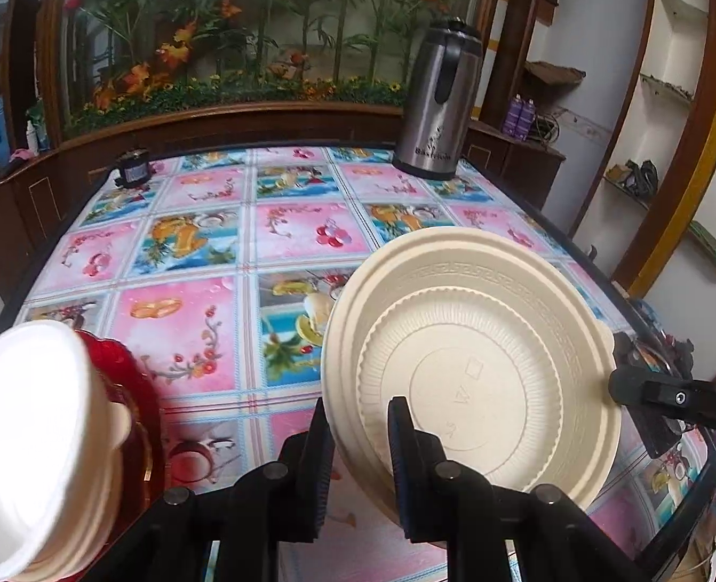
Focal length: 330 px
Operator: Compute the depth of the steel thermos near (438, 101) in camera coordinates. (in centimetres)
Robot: It's about 46.3 centimetres away.
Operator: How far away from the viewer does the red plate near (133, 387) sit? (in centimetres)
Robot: Estimated at 16.4 centimetres.
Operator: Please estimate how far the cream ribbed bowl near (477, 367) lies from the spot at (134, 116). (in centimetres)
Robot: Approximately 140.3 centimetres.
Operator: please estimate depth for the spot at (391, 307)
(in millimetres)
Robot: 155 millimetres.
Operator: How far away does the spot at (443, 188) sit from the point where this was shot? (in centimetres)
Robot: The depth is 55.1 centimetres.
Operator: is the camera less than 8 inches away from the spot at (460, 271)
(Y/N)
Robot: Y.
